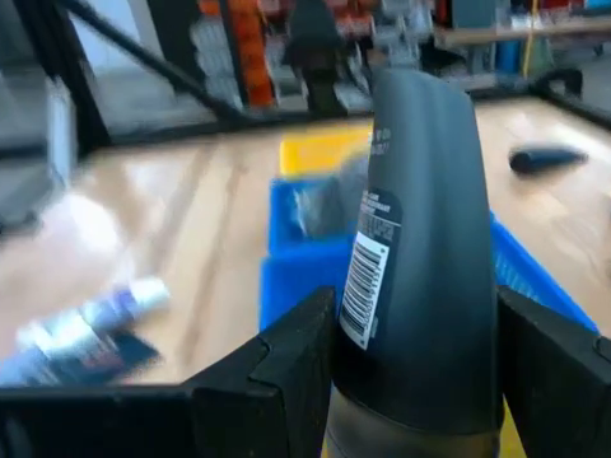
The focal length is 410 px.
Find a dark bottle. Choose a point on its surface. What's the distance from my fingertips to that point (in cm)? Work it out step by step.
Where the fingertips would meet: pixel (408, 302), depth ~ 10.9 cm
Dark bottle: pixel (416, 393), depth ~ 8.2 cm
Ahead = object depth - fingertip depth = 8.2 - 10.9 = -2.7 cm
Right of the fingertips ~ -0.1 cm
Down from the fingertips ~ 1.4 cm
Distance = sqrt(ahead**2 + right**2 + down**2) = sqrt((-2.7)**2 + (-0.1)**2 + 1.4**2) = 3.0 cm
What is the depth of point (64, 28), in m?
0.547
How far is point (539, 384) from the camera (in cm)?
7.7
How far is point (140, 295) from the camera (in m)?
0.295
